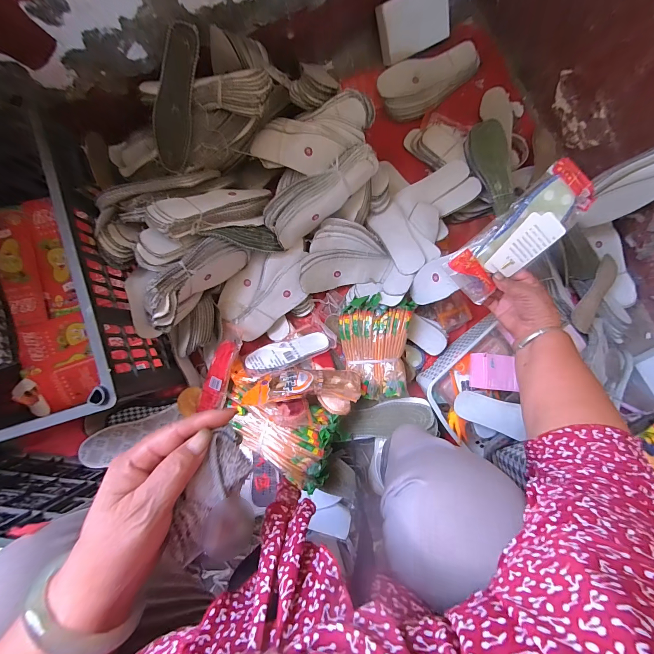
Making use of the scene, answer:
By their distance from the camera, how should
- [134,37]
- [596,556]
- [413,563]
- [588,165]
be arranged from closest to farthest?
[596,556], [413,563], [134,37], [588,165]

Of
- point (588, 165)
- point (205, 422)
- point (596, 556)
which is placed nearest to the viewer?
point (596, 556)

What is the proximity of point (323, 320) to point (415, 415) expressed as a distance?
0.280 metres

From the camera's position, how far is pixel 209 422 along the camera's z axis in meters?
0.235

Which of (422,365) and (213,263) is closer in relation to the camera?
(213,263)

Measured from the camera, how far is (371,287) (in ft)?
2.222

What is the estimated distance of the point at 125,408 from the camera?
678 millimetres

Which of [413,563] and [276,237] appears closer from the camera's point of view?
[413,563]

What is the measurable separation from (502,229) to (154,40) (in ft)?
2.129

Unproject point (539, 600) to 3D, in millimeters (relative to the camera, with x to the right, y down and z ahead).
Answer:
(112, 144, 161)

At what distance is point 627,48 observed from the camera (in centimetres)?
52.4

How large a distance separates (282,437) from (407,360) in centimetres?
30.9

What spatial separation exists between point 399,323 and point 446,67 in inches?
23.67

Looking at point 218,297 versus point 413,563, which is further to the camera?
point 218,297

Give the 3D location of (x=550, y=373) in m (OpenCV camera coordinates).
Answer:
(0.267, 0.055, 0.366)

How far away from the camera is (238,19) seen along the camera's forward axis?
55.5 centimetres

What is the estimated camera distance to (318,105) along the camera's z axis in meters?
0.565

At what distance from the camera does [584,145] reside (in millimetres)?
659

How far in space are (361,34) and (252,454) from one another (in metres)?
0.963

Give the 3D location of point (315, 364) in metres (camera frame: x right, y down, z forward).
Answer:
(-0.024, 0.080, 0.645)

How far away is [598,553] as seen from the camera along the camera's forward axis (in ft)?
0.567

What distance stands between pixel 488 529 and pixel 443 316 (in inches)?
18.52

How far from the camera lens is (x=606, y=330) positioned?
62.7 cm
